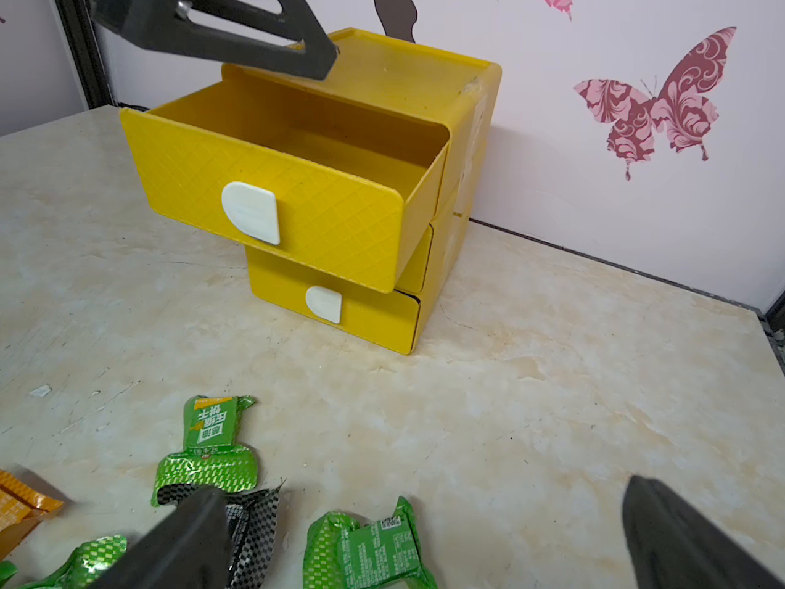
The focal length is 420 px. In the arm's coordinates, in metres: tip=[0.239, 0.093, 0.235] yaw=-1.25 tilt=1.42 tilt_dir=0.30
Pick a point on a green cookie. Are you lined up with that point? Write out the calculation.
Green cookie: pixel (363, 559)
Spot straight below the gripper: below the picture
Error right in the picture ≈ -0.016 m
Error up in the picture ≈ 0.071 m
Picture right, in the arm's axes = (cos(yaw), sin(yaw)) = (cos(-1.25), sin(-1.25)) = (0.315, -0.949)
Picture up, in the arm's axes = (-sin(yaw), cos(yaw)) = (0.949, 0.315)
Move = error right × picture right + error up × picture up = -0.016 × (0.315, -0.949) + 0.071 × (0.949, 0.315) = (0.062, 0.038) m
New position = tip + move = (0.239, 0.093) + (0.062, 0.038) = (0.301, 0.131) m
Length of the move = √(0.062² + 0.038²) = 0.073 m
Lined up (within 0.02 m)? 0.073 ≥ 0.02, so no
